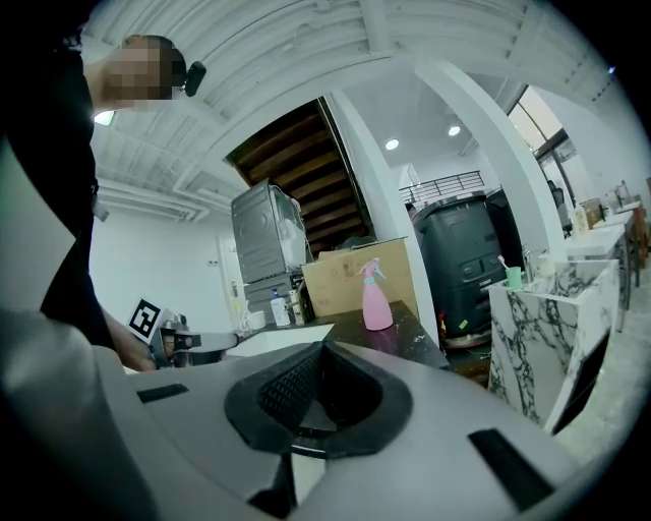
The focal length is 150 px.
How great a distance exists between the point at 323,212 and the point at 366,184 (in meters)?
0.942

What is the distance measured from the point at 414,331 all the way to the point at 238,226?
57.53 inches

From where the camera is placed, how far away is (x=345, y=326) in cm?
53.6

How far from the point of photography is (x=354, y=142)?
3.746 feet

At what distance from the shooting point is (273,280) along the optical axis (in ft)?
3.770

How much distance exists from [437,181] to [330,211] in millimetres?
5012

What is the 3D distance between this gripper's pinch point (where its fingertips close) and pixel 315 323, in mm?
630

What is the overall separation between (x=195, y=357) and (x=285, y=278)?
0.944 m

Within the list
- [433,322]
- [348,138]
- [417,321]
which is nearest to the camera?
[417,321]

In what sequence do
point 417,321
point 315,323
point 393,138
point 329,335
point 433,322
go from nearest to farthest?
point 417,321, point 329,335, point 315,323, point 433,322, point 393,138

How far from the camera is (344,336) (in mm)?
445

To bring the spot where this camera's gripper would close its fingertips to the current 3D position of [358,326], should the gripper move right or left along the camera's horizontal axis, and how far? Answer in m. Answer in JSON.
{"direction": "right", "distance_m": 0.120}

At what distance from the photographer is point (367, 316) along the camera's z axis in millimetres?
432

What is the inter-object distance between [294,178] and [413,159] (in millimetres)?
5040

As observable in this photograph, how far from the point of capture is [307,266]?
77.2cm

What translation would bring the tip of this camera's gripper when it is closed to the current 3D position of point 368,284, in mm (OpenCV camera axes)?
(135, 12, 337)

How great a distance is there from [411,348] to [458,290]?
866mm

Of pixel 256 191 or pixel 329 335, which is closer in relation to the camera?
pixel 329 335

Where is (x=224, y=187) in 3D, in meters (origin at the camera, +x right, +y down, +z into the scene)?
(-1.521, -1.123, 1.933)

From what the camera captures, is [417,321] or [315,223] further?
[315,223]

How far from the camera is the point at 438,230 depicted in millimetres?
880

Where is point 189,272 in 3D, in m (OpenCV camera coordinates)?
(-2.059, 0.147, 1.883)

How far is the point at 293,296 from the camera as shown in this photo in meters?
0.756

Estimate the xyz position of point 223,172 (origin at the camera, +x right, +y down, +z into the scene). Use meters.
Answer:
(-1.291, -1.137, 1.567)

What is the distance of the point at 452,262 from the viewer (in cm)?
82.8

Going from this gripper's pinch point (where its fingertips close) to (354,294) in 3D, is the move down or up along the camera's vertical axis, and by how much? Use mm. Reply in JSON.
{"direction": "down", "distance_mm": 99}
